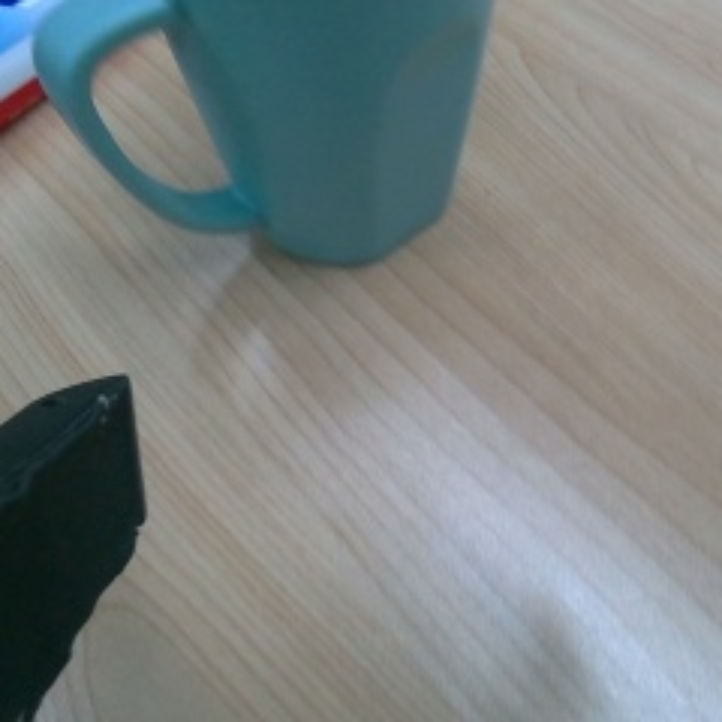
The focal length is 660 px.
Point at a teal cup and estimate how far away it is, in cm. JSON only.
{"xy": [332, 82], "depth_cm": 14.4}
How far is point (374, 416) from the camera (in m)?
0.185
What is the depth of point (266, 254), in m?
0.213
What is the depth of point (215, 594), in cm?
16.2
